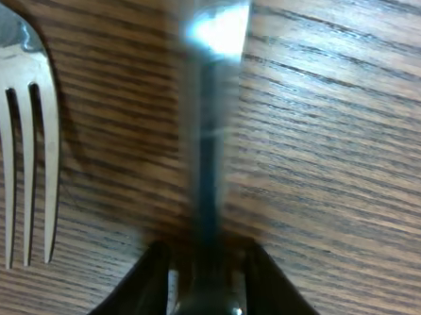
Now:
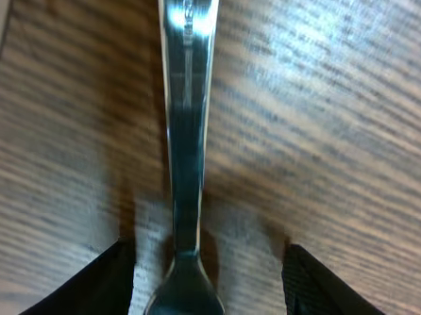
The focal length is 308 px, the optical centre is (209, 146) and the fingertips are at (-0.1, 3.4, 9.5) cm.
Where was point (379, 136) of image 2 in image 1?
[381, 225]
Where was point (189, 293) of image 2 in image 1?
out of view
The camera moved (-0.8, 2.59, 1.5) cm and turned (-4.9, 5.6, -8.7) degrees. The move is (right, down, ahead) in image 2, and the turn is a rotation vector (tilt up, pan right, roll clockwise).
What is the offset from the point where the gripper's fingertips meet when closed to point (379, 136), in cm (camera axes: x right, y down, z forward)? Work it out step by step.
Same point in image 1: (381, 225)
Lens distortion: small
Corrected for the turn = (381, 225) rotated by (4.9, -5.6, 8.7) degrees = (330, 216)
Parallax in y = 216 − 136 = 80 px
Pixels from centre = 216 − 146 = 70 px
Depth = (focal length × move down − pixels from centre × move ahead) ÷ parallax = (308 × 2.59 − 70 × 1.5) ÷ 80 = (797.72 − 105) ÷ 80 = 692.72 ÷ 80 = 8.7 cm
Right of the camera = (x − centre x) × depth ÷ focal length = (379 − 209) × 8.7 ÷ 308 = 4.8 cm
Down from the camera = (y − centre y) × depth ÷ focal length = (136 − 146) × 8.7 ÷ 308 = -0.3 cm
Offset = (right, down, depth) − fingertips = (4.8, -0.3, 8.7) − (-0.1, 3.4, 9.5) = (4.9, -3.7, -0.8) cm
Is that point where the fingertips would close? no
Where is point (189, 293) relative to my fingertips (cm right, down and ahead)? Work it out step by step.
Same point in image 1: out of view, so can't triangulate
Depth ≈ 8.7 cm
Right of the camera = (x − centre x) × depth ÷ focal length = (189 − 209) × 8.7 ÷ 308 = -0.6 cm
Down from the camera = (y − centre y) × depth ÷ focal length = (293 − 146) × 8.7 ÷ 308 = 4.2 cm
Offset = (right, down, depth) − fingertips = (-0.6, 4.2, 8.7) − (-0.1, 3.4, 9.5) = (-0.5, 0.8, -0.8) cm
Is that point where the fingertips would close? yes
